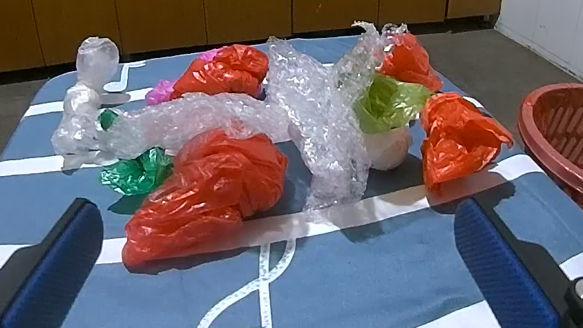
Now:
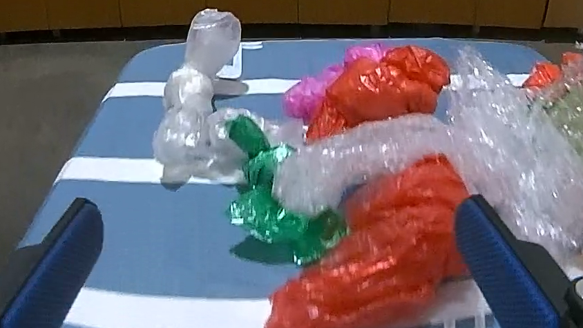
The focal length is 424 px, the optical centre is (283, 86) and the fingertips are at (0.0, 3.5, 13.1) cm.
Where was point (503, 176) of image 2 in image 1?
[301, 130]
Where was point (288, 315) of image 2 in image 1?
[134, 237]
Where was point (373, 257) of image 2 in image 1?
[184, 189]
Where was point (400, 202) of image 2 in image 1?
[206, 152]
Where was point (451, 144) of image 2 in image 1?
[259, 112]
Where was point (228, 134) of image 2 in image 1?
[102, 126]
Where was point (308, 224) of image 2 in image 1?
[156, 180]
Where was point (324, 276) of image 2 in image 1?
[151, 205]
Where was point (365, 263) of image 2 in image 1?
[178, 193]
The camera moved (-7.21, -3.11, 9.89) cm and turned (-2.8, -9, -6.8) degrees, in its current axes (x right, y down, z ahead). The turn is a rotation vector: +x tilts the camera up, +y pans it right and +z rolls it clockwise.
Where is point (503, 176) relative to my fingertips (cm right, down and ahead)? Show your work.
In image 1: (301, 130)
Lens distortion: too large to triangulate
Depth by eye: about 22.0 cm
Right of the camera: about 12.9 cm
Down from the camera: about 5.3 cm
From the fingertips = (right, down, depth) - fingertips = (12.9, 5.3, 22.0) - (0.0, 3.5, 13.1) = (12.9, 1.8, 8.9) cm
Between the fingers? no
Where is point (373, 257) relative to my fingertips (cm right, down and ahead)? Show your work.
In image 1: (184, 189)
Lens distortion: too large to triangulate
Depth by eye: about 18.4 cm
Right of the camera: about 4.2 cm
Down from the camera: about 8.1 cm
From the fingertips = (right, down, depth) - fingertips = (4.2, 8.1, 18.4) - (0.0, 3.5, 13.1) = (4.2, 4.6, 5.3) cm
Between the fingers? no
